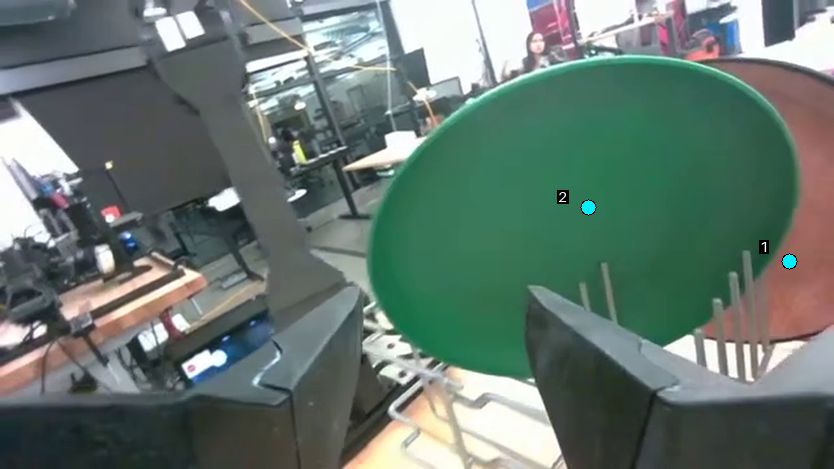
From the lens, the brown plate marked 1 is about 0.28 m away.
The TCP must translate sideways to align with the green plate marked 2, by 0.09 m to the right.
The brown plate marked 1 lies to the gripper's right.
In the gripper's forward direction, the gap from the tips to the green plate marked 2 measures 0.15 m.
